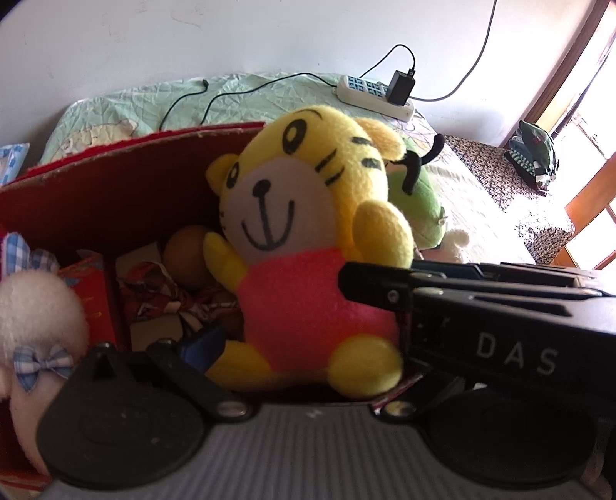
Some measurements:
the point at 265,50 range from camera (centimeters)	47.0
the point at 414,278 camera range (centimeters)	9.5
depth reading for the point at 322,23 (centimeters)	45.4
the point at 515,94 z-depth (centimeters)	84.7
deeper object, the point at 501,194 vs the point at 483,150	point at 483,150
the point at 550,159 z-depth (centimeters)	81.6
